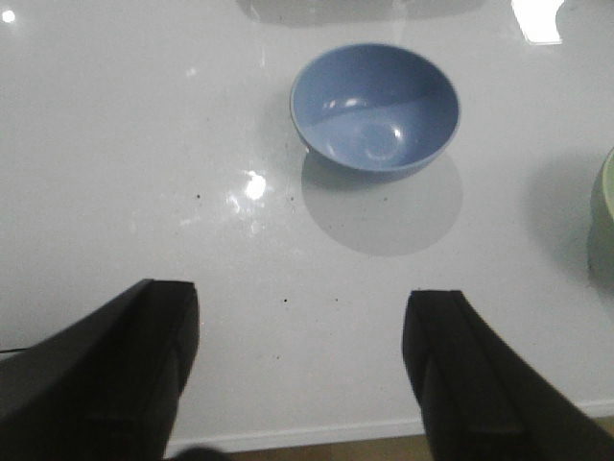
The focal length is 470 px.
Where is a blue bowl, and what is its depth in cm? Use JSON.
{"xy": [374, 108], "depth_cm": 43.2}
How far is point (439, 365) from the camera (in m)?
0.09
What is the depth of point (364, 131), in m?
0.42
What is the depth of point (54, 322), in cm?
34.4
